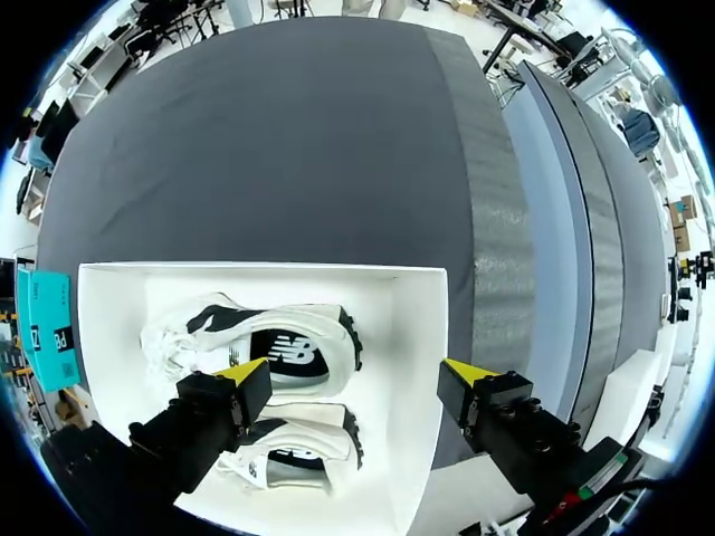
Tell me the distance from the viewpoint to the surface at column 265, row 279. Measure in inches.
10.8 in
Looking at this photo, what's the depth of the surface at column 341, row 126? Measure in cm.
29.4 cm
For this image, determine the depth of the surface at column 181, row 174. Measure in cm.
27.4 cm
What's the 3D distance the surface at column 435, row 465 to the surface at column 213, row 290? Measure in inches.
16.8 in
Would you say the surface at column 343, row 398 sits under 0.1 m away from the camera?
no
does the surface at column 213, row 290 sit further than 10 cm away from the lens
yes
